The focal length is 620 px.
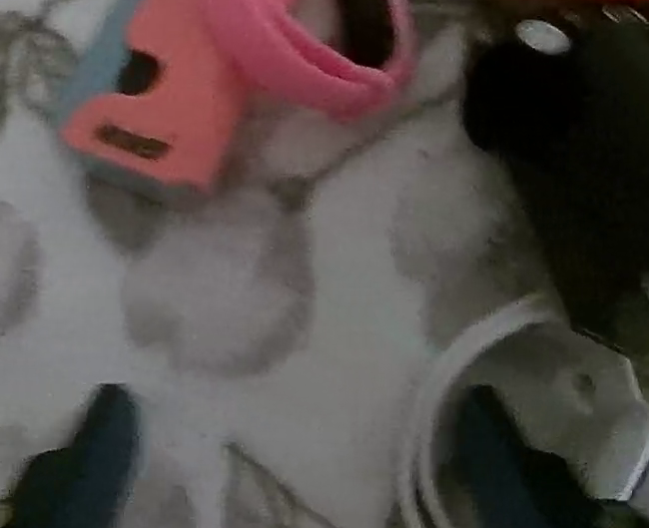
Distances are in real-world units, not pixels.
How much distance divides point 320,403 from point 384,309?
24 millimetres

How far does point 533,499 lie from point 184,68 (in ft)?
0.342

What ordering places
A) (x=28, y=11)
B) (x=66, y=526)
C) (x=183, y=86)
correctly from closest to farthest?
(x=66, y=526) → (x=183, y=86) → (x=28, y=11)

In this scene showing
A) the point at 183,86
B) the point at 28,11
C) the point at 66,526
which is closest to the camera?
the point at 66,526

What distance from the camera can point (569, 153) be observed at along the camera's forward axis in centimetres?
10.7

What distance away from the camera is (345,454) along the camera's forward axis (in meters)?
0.127

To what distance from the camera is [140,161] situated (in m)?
0.117

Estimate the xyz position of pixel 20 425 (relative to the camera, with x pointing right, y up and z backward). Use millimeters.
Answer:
(-69, -38, -126)

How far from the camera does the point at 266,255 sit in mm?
135

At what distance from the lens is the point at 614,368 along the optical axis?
0.132m

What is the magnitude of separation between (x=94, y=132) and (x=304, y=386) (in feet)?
0.227

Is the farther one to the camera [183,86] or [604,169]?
[183,86]

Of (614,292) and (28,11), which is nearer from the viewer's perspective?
(614,292)

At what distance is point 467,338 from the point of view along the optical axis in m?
0.129

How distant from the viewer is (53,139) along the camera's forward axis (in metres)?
0.140

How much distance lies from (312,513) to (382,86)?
0.092m

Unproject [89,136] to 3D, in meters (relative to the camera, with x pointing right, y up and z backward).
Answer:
(-0.048, 0.026, -0.118)

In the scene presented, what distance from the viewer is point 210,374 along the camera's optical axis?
130mm

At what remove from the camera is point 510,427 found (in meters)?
0.100

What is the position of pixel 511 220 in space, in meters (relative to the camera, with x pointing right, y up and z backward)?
(0.043, 0.010, -0.139)

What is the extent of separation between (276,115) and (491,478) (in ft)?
0.304

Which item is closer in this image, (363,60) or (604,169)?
(604,169)

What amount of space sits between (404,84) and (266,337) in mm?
68
